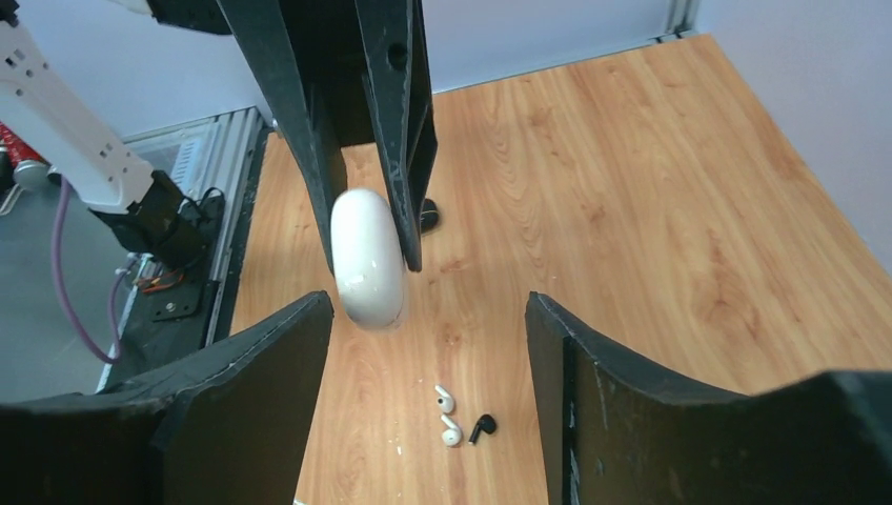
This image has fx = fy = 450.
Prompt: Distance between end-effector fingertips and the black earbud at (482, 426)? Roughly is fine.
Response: About 32 cm.

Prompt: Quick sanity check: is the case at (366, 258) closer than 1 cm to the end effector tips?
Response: No.

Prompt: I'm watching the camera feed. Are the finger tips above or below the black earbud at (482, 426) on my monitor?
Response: Above.

